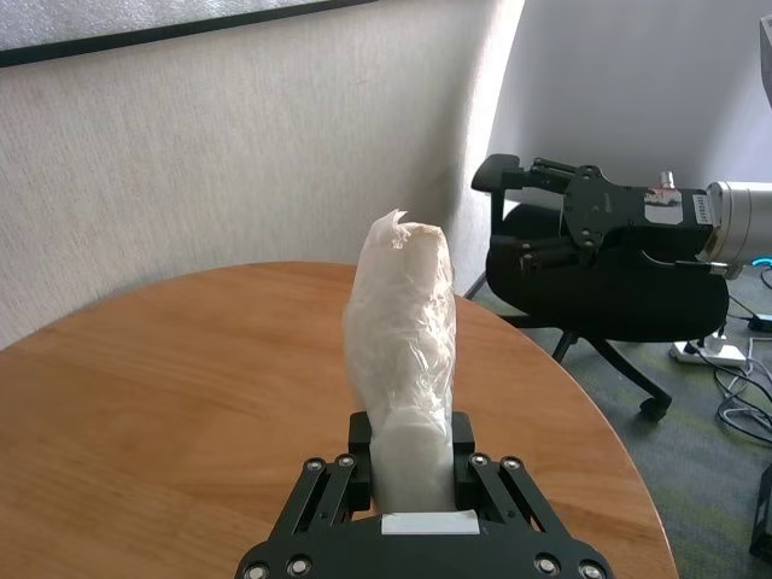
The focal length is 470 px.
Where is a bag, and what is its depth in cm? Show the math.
Position in the image: (404, 327)
Endpoints: (346, 361), (454, 361)
Apparent size = 454 - 346 = 108 px
Real size ≈ 3.9 cm
Depth = focal length · real size / apparent size = 470 · 3.9 / 108 = 17.0 cm
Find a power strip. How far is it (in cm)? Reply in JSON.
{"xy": [713, 354], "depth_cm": 145.0}
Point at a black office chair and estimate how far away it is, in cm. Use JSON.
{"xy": [627, 303], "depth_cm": 99.9}
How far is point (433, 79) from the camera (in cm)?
100.7
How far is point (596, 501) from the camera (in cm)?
32.5
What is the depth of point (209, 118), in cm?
57.1
